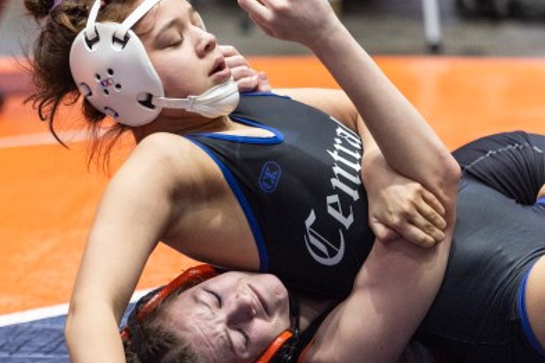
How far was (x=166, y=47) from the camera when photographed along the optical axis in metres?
5.25

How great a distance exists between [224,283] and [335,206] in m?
0.31

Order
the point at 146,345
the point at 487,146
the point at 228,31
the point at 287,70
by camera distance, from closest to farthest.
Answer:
1. the point at 146,345
2. the point at 487,146
3. the point at 287,70
4. the point at 228,31

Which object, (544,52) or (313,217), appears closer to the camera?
(313,217)

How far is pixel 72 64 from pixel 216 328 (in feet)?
1.99

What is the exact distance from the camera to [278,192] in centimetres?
522

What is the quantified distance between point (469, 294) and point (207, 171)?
51 cm

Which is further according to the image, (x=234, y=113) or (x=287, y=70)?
(x=287, y=70)

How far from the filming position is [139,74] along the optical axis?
5.16 metres

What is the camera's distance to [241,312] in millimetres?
5035

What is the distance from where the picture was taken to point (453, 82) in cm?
1151

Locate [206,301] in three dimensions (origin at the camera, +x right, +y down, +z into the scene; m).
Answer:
(-0.11, 0.20, 5.03)

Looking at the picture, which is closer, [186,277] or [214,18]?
[186,277]

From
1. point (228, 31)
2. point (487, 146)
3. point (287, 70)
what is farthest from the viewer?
point (228, 31)

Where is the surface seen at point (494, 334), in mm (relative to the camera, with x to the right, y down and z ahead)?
(384, 265, 5163)

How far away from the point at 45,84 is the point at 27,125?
5136 mm

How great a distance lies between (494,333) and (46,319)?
1592mm

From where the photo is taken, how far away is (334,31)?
197 inches

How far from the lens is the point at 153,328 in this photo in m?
5.01

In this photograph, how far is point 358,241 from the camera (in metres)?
5.30

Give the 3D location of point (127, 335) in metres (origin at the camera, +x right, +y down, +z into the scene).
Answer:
(-0.25, 0.27, 5.14)

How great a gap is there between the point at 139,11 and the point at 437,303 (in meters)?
0.73

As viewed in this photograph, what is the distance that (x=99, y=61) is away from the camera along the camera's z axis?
5185 millimetres
